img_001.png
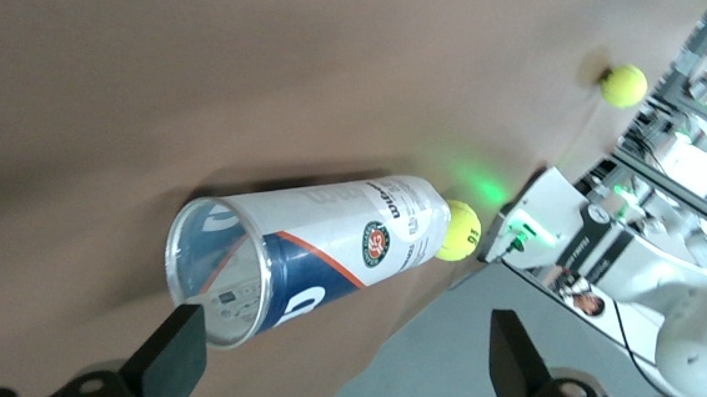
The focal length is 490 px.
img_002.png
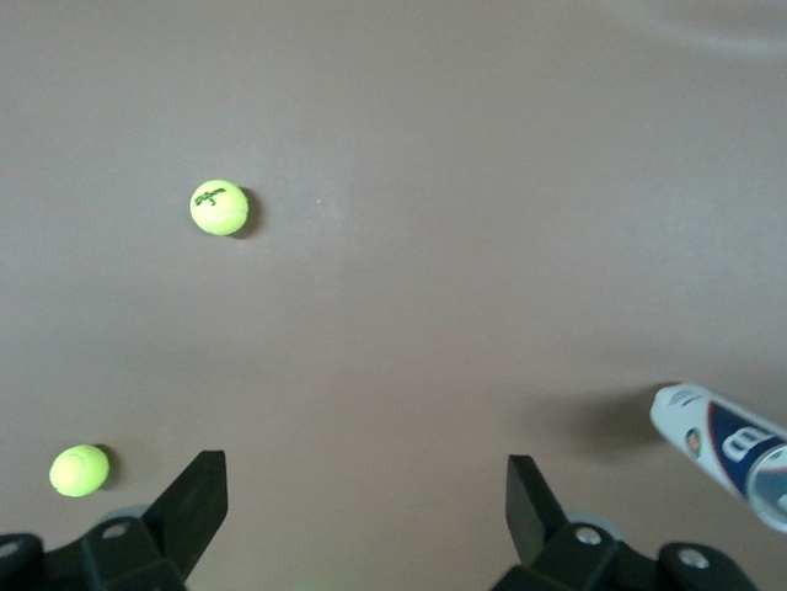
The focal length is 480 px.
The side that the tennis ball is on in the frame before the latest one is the right.
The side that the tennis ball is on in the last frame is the left.
